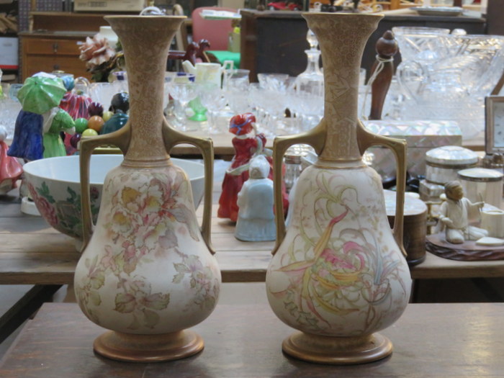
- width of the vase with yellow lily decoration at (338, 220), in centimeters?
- About 14.5 cm.
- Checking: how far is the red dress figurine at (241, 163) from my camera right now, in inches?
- About 80.3 in.
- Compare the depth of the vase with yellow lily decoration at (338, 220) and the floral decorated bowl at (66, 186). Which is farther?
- The floral decorated bowl.
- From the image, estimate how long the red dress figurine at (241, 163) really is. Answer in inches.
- About 7.2 in.
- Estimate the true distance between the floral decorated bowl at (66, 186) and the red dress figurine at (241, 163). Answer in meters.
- About 0.356 m.
